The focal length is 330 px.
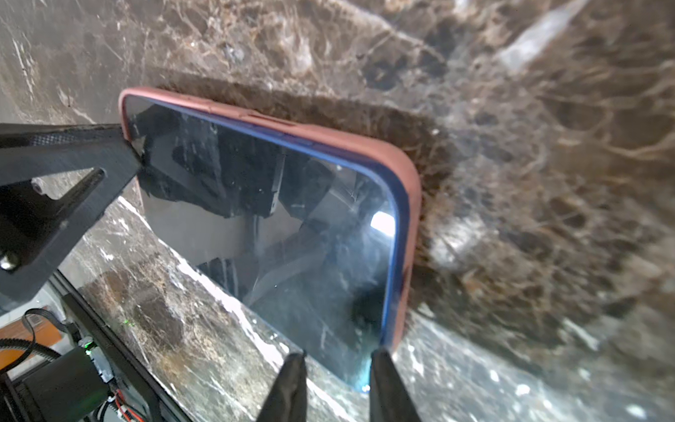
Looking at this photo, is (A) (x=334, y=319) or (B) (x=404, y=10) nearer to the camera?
(B) (x=404, y=10)

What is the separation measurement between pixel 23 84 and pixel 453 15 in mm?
351

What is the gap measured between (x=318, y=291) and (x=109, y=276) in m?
0.271

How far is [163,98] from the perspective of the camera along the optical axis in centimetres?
13.1

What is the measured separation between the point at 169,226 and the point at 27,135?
0.229ft

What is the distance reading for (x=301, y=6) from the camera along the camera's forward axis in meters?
0.094

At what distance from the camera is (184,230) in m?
0.159

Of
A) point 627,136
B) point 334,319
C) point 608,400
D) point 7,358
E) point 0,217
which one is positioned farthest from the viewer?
point 7,358

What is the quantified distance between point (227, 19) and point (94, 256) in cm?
28.6

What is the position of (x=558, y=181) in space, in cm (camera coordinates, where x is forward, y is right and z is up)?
(7.3, 4.9, 0.6)

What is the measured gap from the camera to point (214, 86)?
0.129 metres

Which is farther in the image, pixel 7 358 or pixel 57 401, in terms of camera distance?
pixel 7 358

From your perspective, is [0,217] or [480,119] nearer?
[480,119]

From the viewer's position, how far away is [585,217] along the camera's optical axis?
0.073 metres

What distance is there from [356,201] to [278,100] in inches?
1.88

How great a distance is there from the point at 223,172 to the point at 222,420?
20.2cm

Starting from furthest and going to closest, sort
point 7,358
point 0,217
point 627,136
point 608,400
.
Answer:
point 7,358 > point 0,217 > point 608,400 > point 627,136

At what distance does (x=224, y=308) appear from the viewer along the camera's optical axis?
189 mm

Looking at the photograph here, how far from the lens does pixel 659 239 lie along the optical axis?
0.067 m

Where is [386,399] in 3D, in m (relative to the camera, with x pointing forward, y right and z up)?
(0.077, 0.011, -0.038)

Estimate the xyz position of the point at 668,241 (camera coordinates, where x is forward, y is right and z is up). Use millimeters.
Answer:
(66, 65, -5)

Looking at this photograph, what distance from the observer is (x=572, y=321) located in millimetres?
83

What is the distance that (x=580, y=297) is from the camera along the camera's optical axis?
0.080 meters
